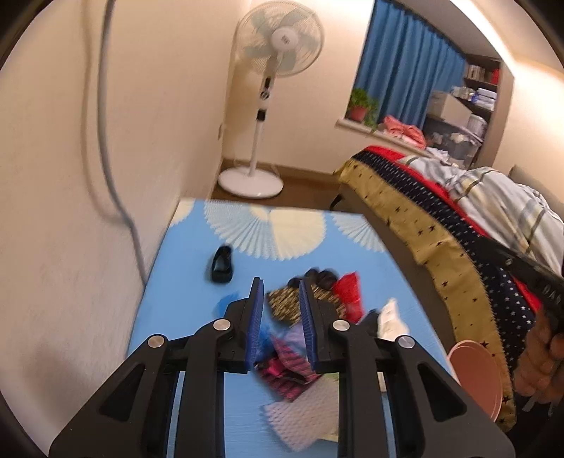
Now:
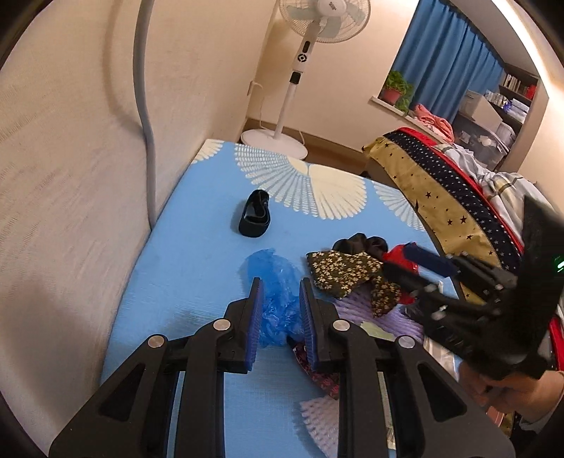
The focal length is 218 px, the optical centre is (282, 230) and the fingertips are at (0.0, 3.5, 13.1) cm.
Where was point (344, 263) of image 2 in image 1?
[294, 298]
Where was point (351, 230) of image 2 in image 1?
[307, 266]
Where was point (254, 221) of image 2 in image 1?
[221, 272]
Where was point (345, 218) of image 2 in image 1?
[303, 255]
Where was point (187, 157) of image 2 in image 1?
[164, 223]
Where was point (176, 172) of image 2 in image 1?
[157, 238]
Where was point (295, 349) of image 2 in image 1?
[257, 367]
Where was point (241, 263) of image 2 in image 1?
[214, 306]
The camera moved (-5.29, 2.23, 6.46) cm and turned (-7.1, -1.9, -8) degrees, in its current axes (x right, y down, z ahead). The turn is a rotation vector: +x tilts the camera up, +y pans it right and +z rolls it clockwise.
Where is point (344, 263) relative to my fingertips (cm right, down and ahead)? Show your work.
In image 1: (294, 298)
Lens distortion: small
Without the rotation = (294, 298) rotated by (7.1, 1.9, 8) degrees = (293, 271)
Parallax in x = 293 - 344 = -51 px
Pixels from centre = 293 - 282 = 11 px
Depth = (focal length × move right - pixels from centre × move ahead) / parallax = (218 × (-5.29) - 11 × 6.46) / (-51) = (-1153.22 - 71.06) / (-51) = -1224.28 / (-51) = 24.0 cm
Right of the camera ≈ 7.0 cm
Down from the camera ≈ 3.8 cm
Offset = (right, down, depth) - fingertips = (7.0, 3.8, 24.0) - (0.0, 3.5, 13.1) = (7.0, 0.3, 10.9) cm
Between the fingers? no
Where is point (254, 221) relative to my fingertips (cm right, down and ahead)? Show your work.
In image 1: (221, 272)
Lens distortion: too large to triangulate
Depth ≈ 24.8 cm
Right of the camera = (x - centre x) × depth / focal length = (254 - 282) × 24.8 / 218 = -3.2 cm
Down from the camera = (y - centre y) × depth / focal length = (221 - 230) × 24.8 / 218 = -1.0 cm
Offset = (right, down, depth) - fingertips = (-3.2, -1.0, 24.8) - (0.0, 3.5, 13.1) = (-3.2, -4.5, 11.7) cm
Between the fingers? no
